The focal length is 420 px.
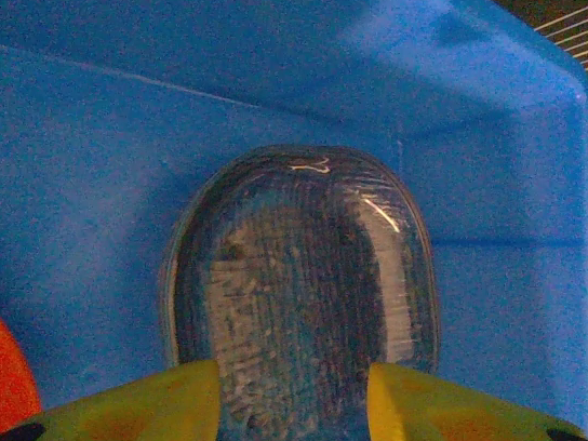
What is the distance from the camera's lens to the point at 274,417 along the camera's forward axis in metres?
0.170

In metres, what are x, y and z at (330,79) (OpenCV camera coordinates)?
(0.014, -0.053, 0.160)

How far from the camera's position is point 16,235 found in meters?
0.129

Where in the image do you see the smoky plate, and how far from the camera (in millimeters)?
(304, 296), 183 millimeters

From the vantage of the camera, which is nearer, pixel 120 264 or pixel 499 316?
pixel 120 264

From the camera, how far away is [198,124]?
0.167m

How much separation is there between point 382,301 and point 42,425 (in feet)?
0.547

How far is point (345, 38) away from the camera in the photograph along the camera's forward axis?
13.2 cm

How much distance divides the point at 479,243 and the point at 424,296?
37mm

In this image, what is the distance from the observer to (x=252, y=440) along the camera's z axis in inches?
6.42

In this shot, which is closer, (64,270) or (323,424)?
(64,270)

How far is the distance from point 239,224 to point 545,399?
0.152 metres

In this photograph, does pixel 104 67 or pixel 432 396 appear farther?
pixel 104 67

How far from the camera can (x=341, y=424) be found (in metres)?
0.192

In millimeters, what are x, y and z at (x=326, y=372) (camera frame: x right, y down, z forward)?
(15, 68, 188)

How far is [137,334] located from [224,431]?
49 millimetres

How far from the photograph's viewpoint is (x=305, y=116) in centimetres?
19.4

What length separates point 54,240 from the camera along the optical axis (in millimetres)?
135
